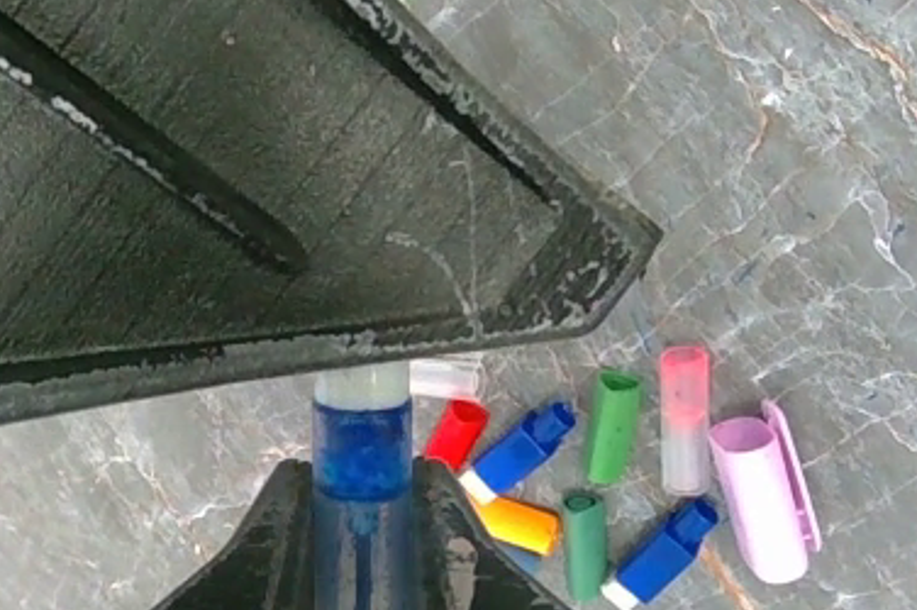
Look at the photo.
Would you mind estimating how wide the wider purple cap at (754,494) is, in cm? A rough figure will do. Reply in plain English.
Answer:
Side to side, the width of the wider purple cap at (754,494) is about 2 centimetres.
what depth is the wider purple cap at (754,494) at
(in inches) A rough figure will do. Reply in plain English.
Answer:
Looking through the camera, the wider purple cap at (754,494) is about 10 inches away.
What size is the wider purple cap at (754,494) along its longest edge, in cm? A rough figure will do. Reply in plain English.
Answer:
The true length of the wider purple cap at (754,494), not its pixel size, is 4 centimetres.
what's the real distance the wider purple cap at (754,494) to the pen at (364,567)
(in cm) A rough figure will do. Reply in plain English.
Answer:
The distance of the wider purple cap at (754,494) from the pen at (364,567) is about 17 centimetres.
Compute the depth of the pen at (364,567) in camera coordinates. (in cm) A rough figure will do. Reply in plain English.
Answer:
The depth of the pen at (364,567) is 12 centimetres.
